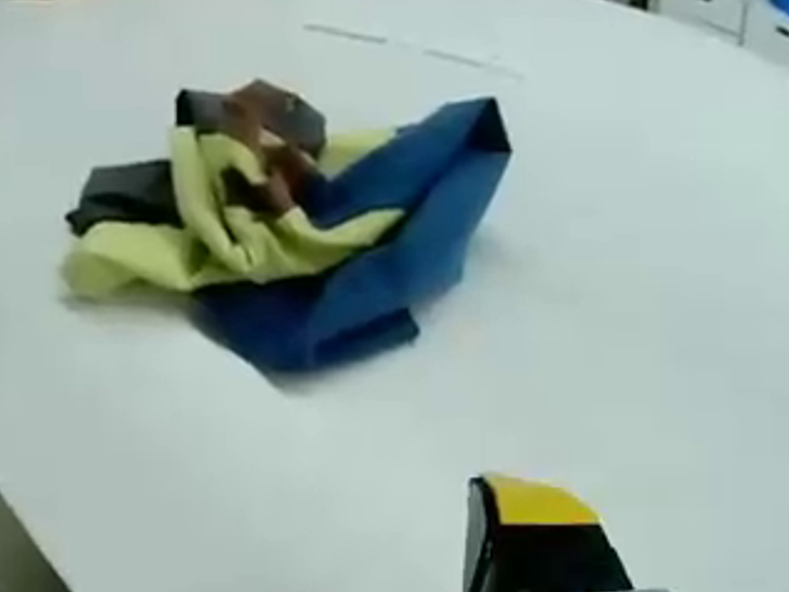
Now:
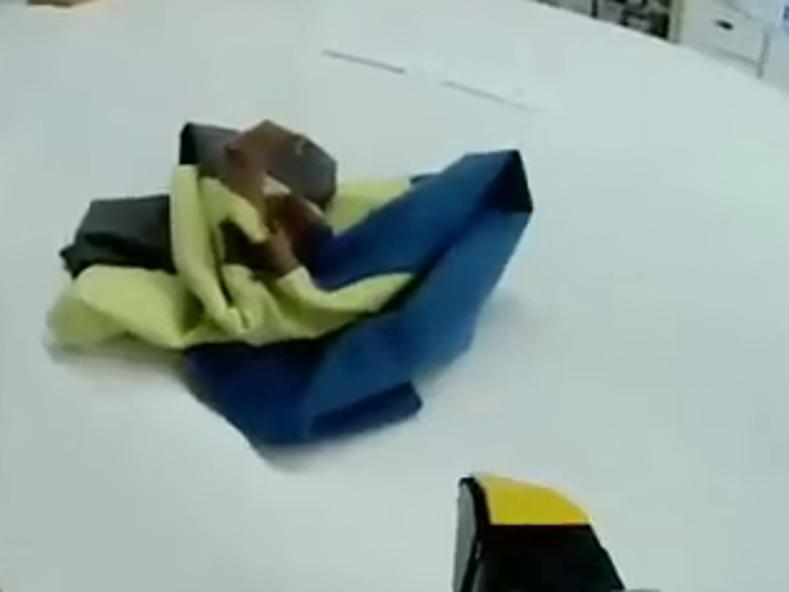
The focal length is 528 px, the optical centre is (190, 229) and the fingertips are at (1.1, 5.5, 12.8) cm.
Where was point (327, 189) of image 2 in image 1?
[318, 140]
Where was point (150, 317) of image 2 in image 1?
[159, 263]
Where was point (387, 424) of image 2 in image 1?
[385, 349]
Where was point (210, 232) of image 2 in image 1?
[211, 181]
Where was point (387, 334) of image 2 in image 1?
[381, 264]
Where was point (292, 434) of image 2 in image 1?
[297, 361]
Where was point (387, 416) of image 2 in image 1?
[385, 342]
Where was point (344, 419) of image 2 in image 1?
[346, 343]
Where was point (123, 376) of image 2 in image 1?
[134, 320]
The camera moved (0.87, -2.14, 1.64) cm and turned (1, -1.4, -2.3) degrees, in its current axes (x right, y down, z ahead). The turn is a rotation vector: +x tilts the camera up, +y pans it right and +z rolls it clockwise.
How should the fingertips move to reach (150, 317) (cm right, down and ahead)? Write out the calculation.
Match in image 1: (159, 263)
Lens distortion: small
With the camera's turn undone = (159, 263) rotated by (-1, 1.4, 2.3) degrees = (170, 271)
Parallax in y = 271 - 317 = -46 px
Pixels from centre = 271 - 229 = 42 px
Depth = (focal length · move down - pixels from centre · move ahead) / parallax = (528 · (-2.14) - 42 · 1.64) / (-46) = (-1129.92 - 68.88) / (-46) = -1198.8 / (-46) = 26.1 cm
Right of the camera = (x - centre x) · depth / focal length = (150 - 190) · 26.1 / 528 = -2.0 cm
Down from the camera = (y - centre y) · depth / focal length = (317 - 229) · 26.1 / 528 = 4.4 cm
Offset = (right, down, depth) - fingertips = (-2.0, 4.4, 26.1) - (1.1, 5.5, 12.8) = (-3.1, -1.1, 13.3) cm
Between the fingers? no
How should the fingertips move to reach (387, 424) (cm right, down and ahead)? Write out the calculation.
Match in image 1: (385, 349)
Lens distortion: too large to triangulate
Estimated depth ≈ 21.1 cm
Right of the camera ≈ 8.7 cm
Down from the camera ≈ 8.6 cm
Offset = (right, down, depth) - fingertips = (8.7, 8.6, 21.1) - (1.1, 5.5, 12.8) = (7.6, 3.1, 8.3) cm
Between the fingers? no
